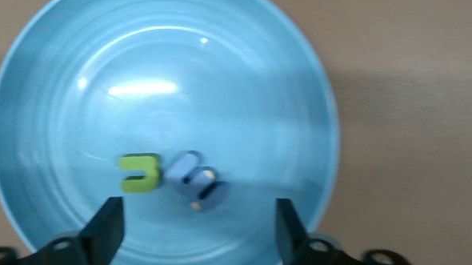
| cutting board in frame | No. |
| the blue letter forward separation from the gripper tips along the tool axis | 27 mm. |
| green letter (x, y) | (x=140, y=174) |
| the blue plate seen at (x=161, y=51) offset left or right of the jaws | 25 mm left. |
